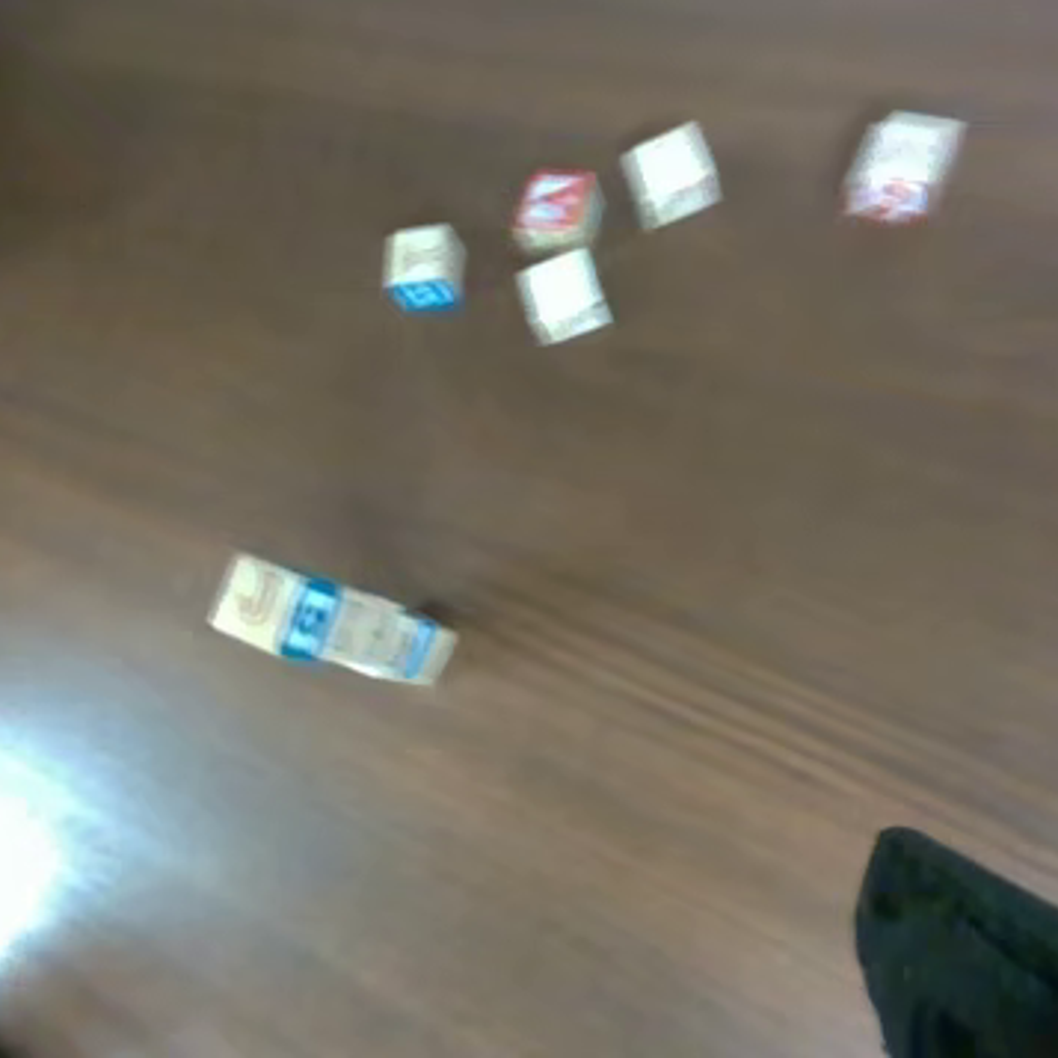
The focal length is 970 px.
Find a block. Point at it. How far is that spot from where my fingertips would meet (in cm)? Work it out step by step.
Where the fingertips would meet: at (395, 875), depth ≈ 9.5 cm
Block: at (665, 164), depth ≈ 45.8 cm
Ahead = object depth − fingertip depth = 45.8 − 9.5 = 36.3 cm
Right of the fingertips ≈ 12.8 cm
Down from the fingertips ≈ -20.6 cm
Distance = √(ahead² + right² + down²) = √(36.3² + 12.8² + (-20.6)²) = 43.7 cm
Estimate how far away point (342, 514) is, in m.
0.514
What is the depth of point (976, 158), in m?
0.436
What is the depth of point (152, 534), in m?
0.558
